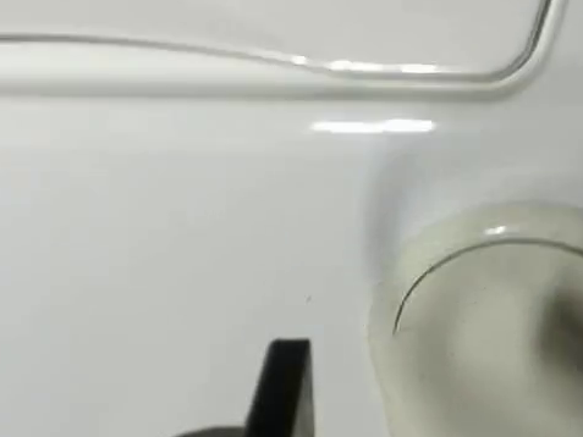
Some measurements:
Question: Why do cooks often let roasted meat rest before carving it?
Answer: Resting helps the meat keep more of its juices when it is cut.

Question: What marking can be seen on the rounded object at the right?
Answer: It has a thin, dark curved line running across it.

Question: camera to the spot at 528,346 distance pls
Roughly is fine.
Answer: 44 cm

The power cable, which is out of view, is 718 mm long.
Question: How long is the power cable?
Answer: 718 mm

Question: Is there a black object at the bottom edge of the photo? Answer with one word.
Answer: Yes

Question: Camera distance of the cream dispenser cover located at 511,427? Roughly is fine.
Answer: 46 cm

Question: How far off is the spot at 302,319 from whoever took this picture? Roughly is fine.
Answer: 47 cm

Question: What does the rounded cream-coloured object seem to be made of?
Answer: It seems to be made of plastic.

